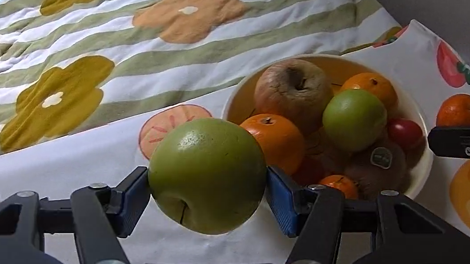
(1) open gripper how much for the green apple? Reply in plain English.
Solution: Around 50 mm across.
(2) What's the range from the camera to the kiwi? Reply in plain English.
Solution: About 235 mm from the camera.
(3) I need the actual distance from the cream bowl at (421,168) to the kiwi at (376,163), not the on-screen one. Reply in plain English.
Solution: ~52 mm
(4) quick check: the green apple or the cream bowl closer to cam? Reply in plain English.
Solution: The green apple.
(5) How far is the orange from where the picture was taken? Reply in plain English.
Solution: It's 157 mm away.
